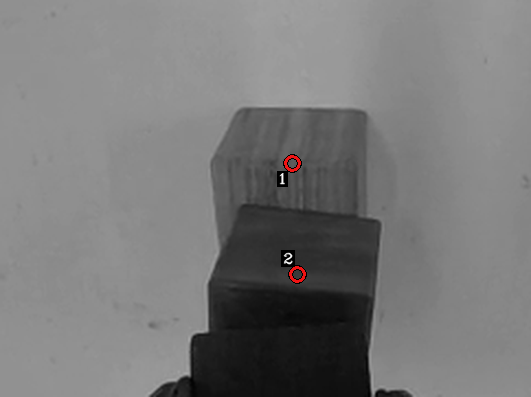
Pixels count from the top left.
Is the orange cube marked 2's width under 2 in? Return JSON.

{"estimate": true}

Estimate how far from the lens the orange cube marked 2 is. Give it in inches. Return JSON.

{"estimate_in": 6.0}

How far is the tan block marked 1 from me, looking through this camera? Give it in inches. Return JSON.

{"estimate_in": 6.7}

